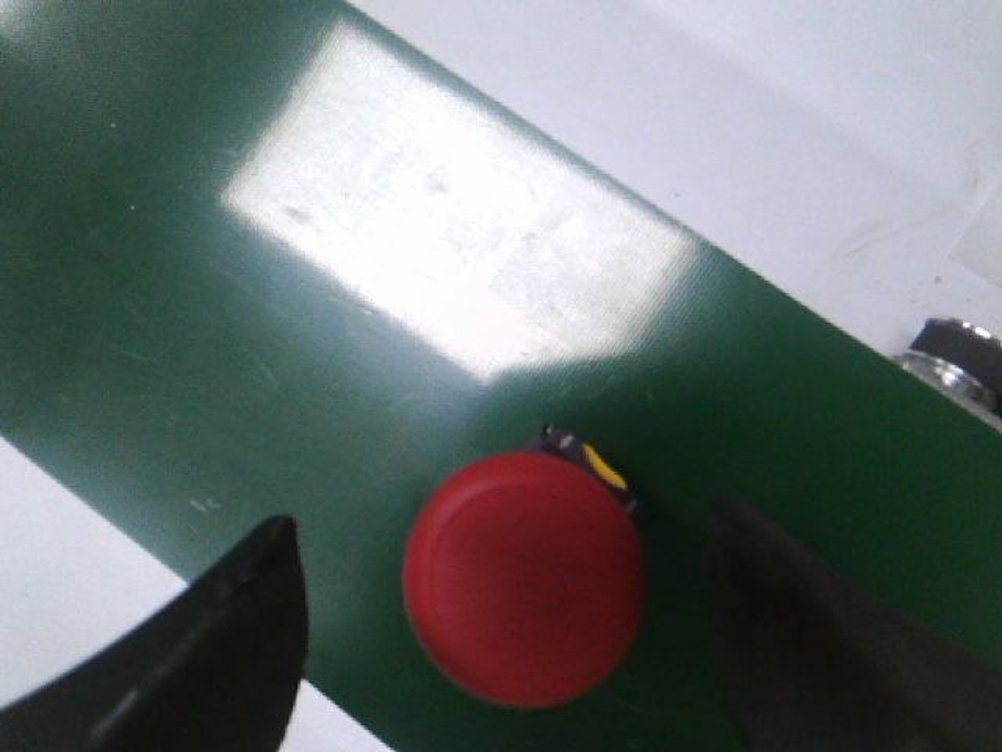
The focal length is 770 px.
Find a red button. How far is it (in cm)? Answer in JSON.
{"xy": [523, 563], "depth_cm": 13.3}
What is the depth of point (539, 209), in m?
0.199
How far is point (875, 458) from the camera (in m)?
0.188
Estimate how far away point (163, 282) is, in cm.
20.8
